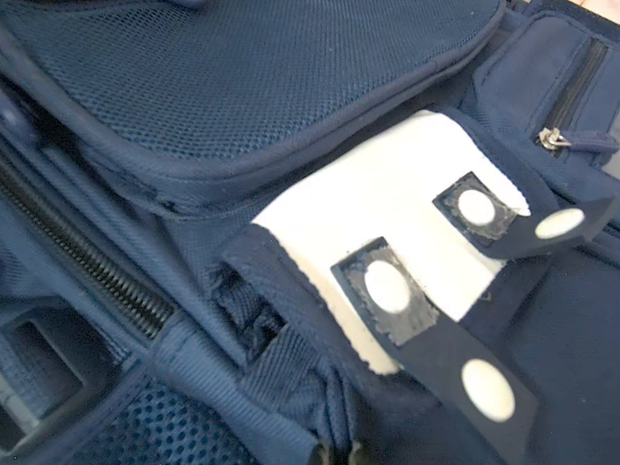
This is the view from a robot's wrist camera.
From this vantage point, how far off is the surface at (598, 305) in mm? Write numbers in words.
one hundred forty-six millimetres
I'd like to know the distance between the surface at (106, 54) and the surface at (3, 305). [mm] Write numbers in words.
seventy-nine millimetres
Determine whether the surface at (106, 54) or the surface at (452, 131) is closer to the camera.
the surface at (106, 54)
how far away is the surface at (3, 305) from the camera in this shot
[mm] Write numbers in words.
one hundred twenty-nine millimetres
